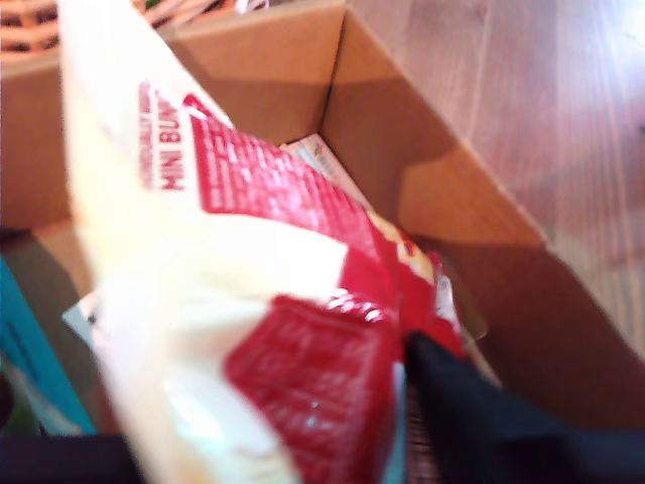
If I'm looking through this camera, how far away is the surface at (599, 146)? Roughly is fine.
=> 0.24 m
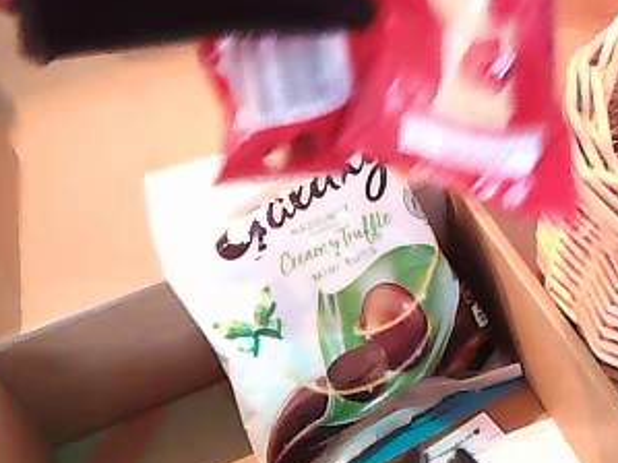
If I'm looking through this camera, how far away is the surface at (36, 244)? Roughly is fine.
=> 0.50 m
